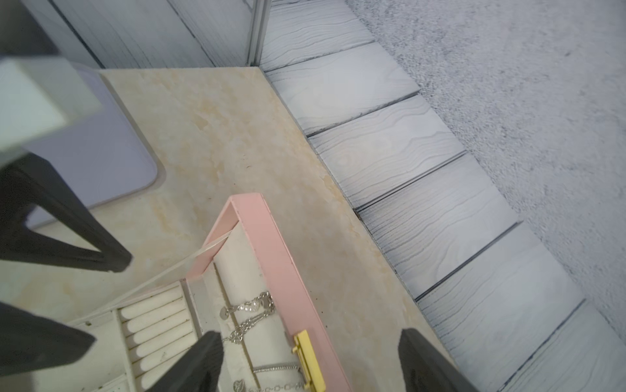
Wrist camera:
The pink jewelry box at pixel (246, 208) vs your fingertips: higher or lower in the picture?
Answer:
Higher
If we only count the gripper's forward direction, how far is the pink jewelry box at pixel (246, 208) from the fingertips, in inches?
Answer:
3.4 inches
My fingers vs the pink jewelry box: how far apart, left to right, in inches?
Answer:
Left: 1.9 inches
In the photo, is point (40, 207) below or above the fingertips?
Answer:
Above
